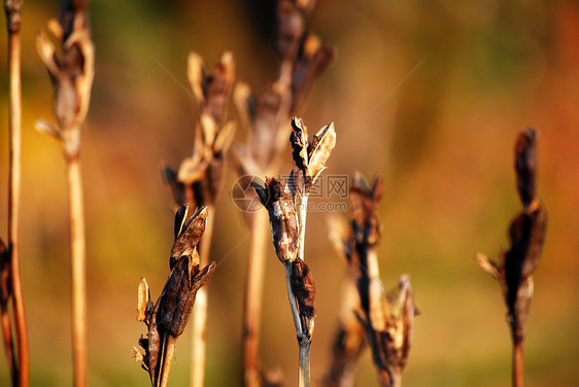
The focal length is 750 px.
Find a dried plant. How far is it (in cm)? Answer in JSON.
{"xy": [271, 148], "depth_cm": 51.7}
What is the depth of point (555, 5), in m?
0.767
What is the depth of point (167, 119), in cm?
75.5
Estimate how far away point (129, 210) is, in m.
0.752
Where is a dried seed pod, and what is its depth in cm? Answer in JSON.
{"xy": [520, 240], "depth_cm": 41.4}
